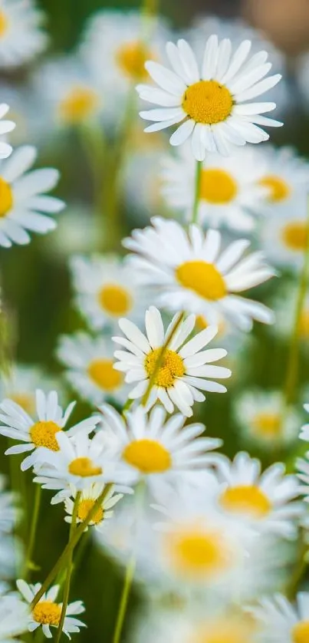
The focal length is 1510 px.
Input: What's the camera depth reading for the daisy at column 198, row 272 in cm?
Output: 45.0 cm from the camera.
Input: How far is the yellow pollen disc at column 246, row 500 from me, looking through this camera in cm?
Output: The camera is 46.5 cm from the yellow pollen disc at column 246, row 500.
Input: Tell me the distance from the viewpoint to pixel column 194, row 380. In cm, please.
Output: Estimated at 43.5 cm.
Input: How long would a straight line from the daisy at column 198, row 272 to the yellow pollen disc at column 246, row 500 be in cm?
Output: They're about 7.2 cm apart.
Input: Depth reading at pixel column 160, row 480 in cm?
Output: Depth: 40.0 cm.
Input: Can you tell how far pixel column 70, row 444 is from the camera in cm?
Output: I'd say 40.7 cm.
Input: What distance separates pixel column 163, row 486 from the camera in cm?
Output: That's 39.8 cm.
Input: For the log: distance between pixel column 70, row 444 and pixel column 163, row 486 in cm?
Output: Just about 2.9 cm.
